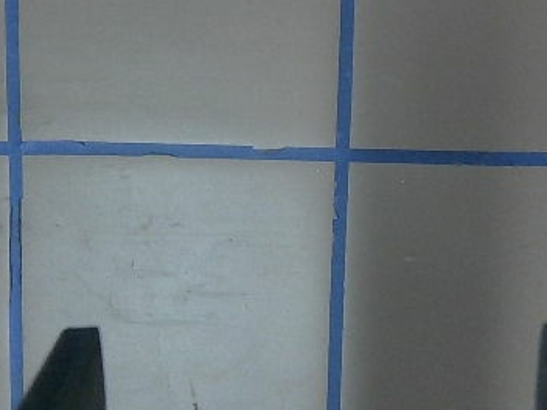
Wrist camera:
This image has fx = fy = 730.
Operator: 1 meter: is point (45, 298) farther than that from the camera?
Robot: Nope.
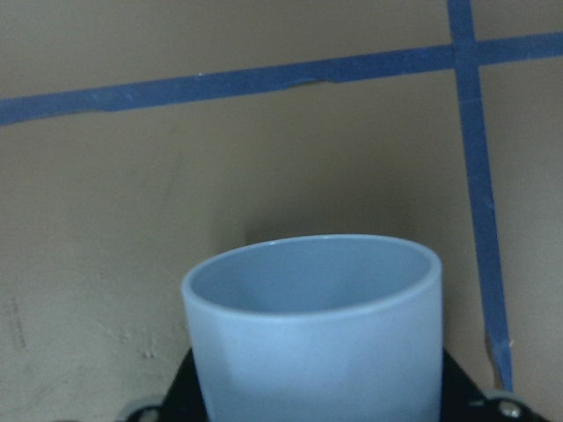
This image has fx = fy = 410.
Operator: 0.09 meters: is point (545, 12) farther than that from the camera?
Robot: Yep.
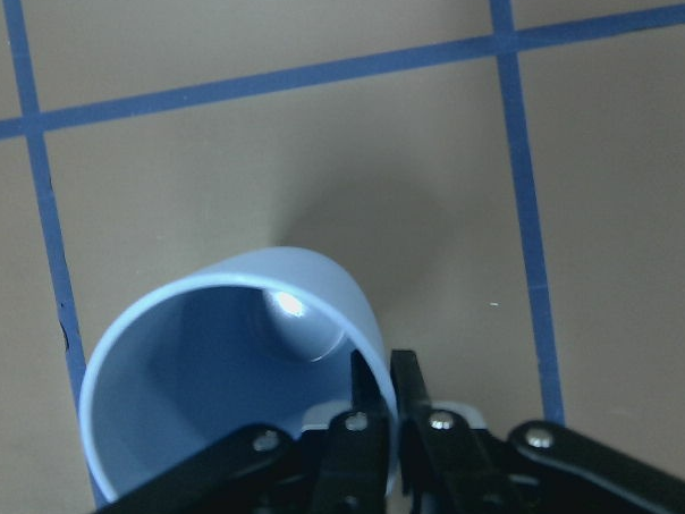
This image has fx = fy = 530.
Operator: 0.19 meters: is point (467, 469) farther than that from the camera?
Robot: Nope.
